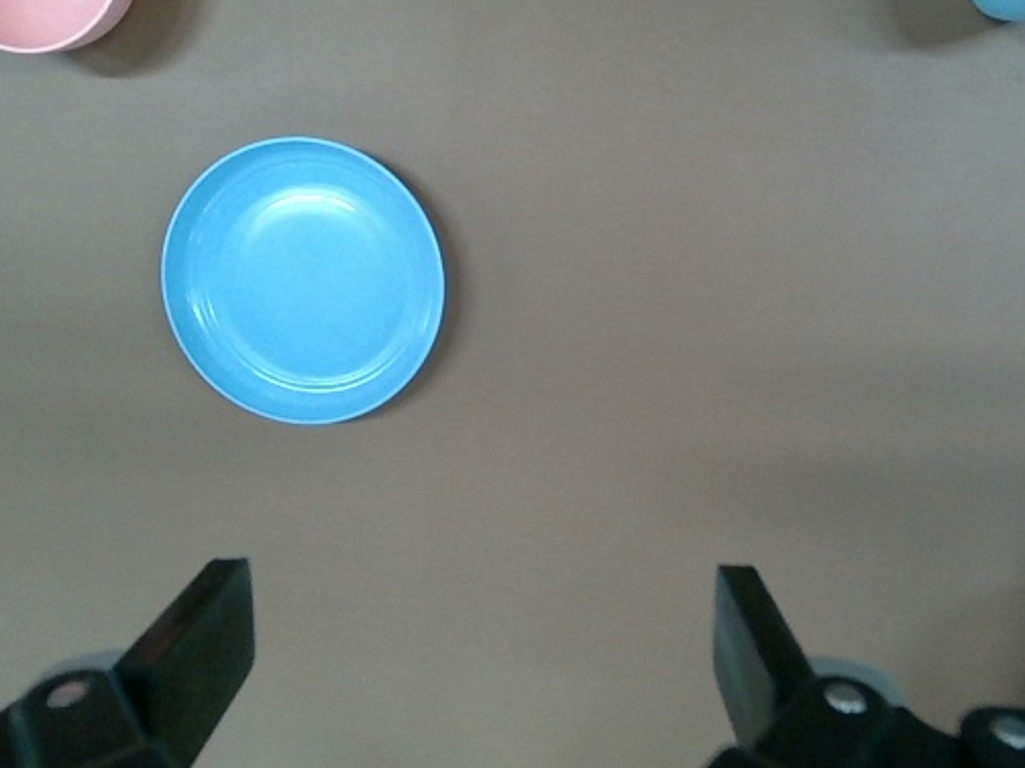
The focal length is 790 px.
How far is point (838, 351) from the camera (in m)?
0.55
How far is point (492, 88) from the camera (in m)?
0.54
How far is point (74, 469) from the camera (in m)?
0.60
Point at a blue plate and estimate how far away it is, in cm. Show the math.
Pixel: (304, 280)
Edges: (303, 137), (303, 422)
Size in the image = 422 - 137 = 285 px
Actual size ~ 20.0 cm
Depth = focal length * actual size / size in the image = 790 * 20.0 / 285 = 55.4 cm
